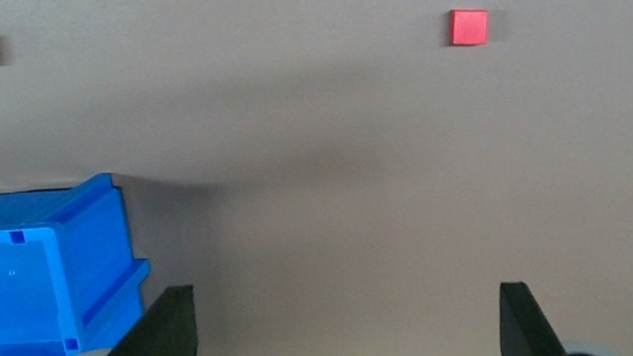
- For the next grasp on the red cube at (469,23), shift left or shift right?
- Looks like right.
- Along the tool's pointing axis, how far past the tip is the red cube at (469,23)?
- It's 38.7 centimeters.
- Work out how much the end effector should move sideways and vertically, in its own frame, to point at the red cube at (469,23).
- Go 10.5 centimeters right and 10.0 centimeters up.
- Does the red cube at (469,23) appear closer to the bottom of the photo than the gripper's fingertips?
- No.
